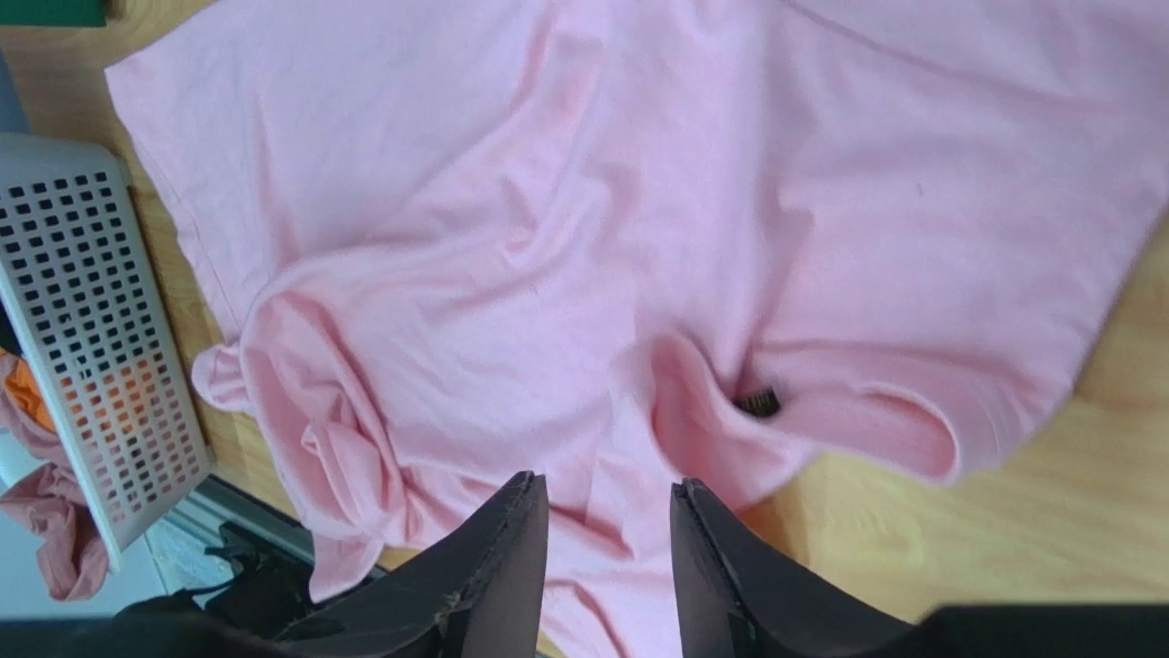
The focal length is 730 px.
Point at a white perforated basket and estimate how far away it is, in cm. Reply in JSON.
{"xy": [38, 187], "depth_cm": 46.1}
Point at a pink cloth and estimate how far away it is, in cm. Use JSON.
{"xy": [44, 502], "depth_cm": 58.3}
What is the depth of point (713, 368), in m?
0.302
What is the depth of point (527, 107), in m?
0.304
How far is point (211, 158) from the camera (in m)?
0.448
